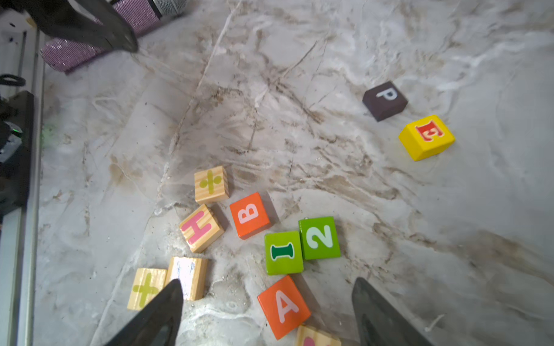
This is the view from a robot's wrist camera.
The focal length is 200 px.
Could you tell me how far apart the spot at pixel x=201, y=305 and the spot at pixel x=246, y=302 really are? 3.8 centimetres.
how much further is the spot at pixel x=361, y=46 than the spot at pixel x=467, y=251 from the cam 9.8 centimetres.
What's the distance to the spot at pixel x=246, y=302 from the camera position? 16.7 centimetres.
How far away does the spot at pixel x=77, y=58 sit from the point where this was shot? 31.4 centimetres.
In this picture, how far from the camera is the spot at pixel x=403, y=334? 6.5 centimetres.
